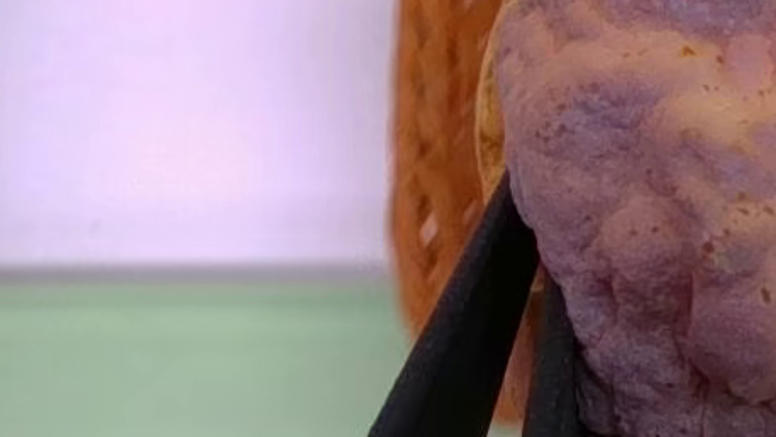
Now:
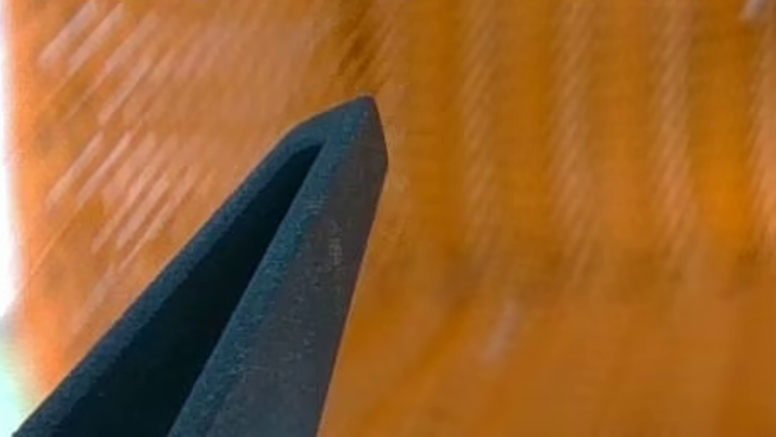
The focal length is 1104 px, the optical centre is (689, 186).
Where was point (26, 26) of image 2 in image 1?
out of view
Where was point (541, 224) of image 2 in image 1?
out of view
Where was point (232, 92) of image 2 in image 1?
hidden
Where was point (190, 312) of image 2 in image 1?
on the gripper
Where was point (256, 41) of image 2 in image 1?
hidden
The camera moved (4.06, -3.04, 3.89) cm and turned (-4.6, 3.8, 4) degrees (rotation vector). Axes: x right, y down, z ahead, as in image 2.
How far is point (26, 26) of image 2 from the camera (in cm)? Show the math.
Match in image 1: out of view, so can't triangulate
Depth by eye ≈ 19.8 cm
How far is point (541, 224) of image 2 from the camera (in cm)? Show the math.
Match in image 1: out of view, so can't triangulate
Depth by eye ≈ 26.9 cm
